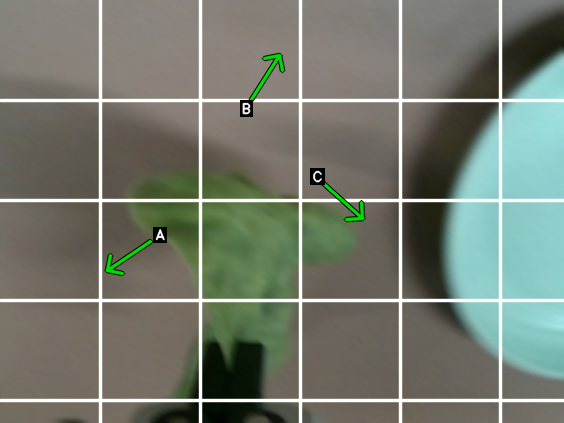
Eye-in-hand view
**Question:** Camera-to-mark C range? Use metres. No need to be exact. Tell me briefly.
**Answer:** Roughly 0.30 meters from the viewpoint.

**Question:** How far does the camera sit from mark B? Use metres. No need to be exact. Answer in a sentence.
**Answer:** I'd estimate 0.26 meters.

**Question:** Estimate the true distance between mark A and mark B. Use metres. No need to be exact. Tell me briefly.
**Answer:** 0.13 meters

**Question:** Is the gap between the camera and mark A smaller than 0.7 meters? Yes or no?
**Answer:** Yes

